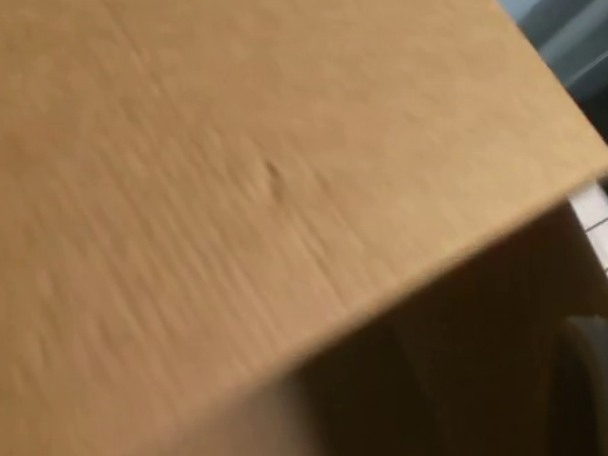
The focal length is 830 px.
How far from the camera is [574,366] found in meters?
0.107

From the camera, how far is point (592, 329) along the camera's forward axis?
0.365 ft

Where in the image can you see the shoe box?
(148, 138)

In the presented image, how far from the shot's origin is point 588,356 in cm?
10.3

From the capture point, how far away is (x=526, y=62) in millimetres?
289

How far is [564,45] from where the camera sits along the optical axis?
4.199 feet

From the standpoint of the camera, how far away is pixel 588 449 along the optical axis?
98mm

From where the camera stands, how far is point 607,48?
126.2 cm
